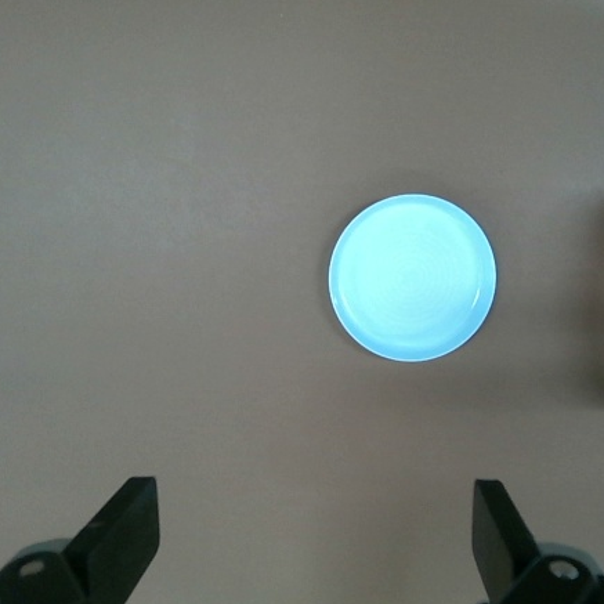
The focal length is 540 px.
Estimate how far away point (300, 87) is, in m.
0.588
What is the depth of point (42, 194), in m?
0.595
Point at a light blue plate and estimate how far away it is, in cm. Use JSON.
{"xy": [413, 272], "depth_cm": 60.7}
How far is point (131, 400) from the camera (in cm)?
62.4
